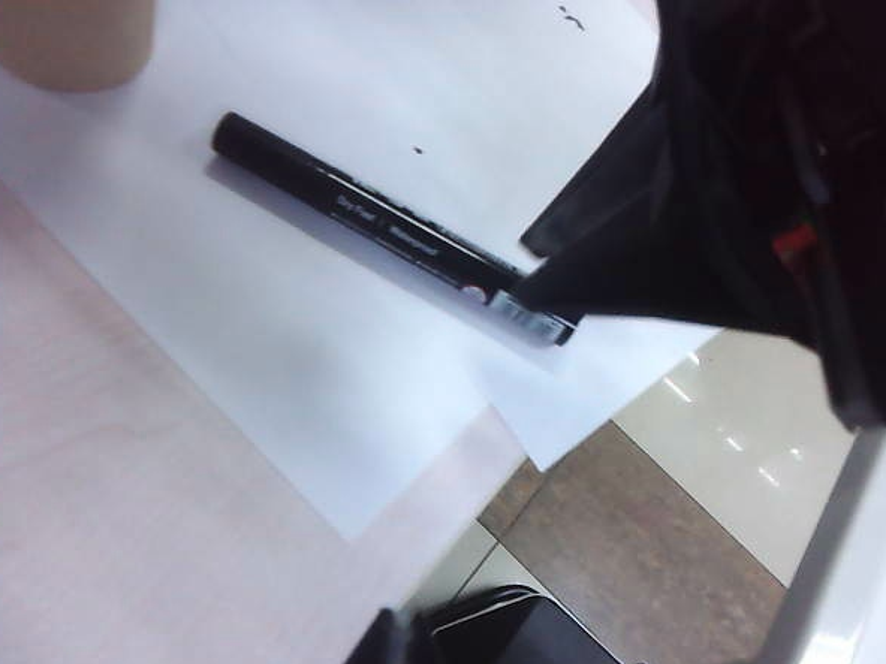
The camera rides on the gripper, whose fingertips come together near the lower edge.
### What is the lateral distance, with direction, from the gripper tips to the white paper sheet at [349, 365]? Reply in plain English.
31 millimetres to the left, more or less.

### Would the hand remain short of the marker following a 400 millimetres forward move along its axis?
No

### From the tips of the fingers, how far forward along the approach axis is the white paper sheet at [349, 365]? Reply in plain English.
Approximately 126 millimetres.

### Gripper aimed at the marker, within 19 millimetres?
Yes

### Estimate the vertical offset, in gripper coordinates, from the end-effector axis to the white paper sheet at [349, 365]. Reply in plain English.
Move 29 millimetres down.

